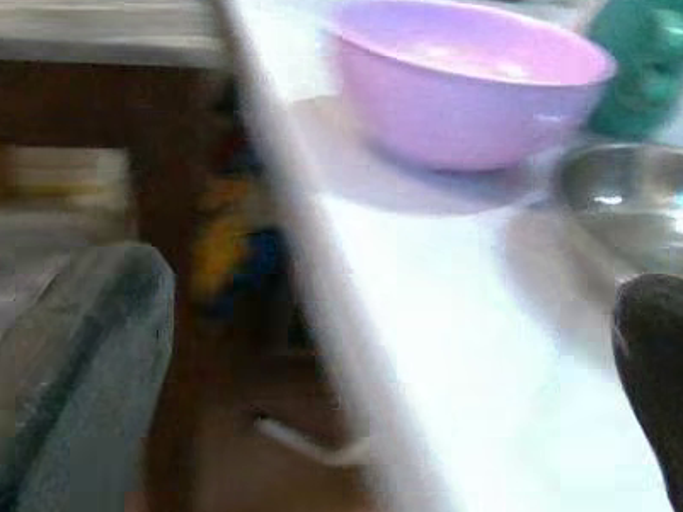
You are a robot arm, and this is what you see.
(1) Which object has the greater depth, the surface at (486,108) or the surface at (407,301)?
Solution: surface at (486,108)
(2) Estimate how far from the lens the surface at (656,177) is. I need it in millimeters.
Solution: 343
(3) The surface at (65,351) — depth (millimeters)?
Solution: 69
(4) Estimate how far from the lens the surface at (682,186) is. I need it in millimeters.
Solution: 343
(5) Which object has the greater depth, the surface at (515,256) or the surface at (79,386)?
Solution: surface at (515,256)
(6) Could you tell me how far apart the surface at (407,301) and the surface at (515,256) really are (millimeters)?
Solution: 63
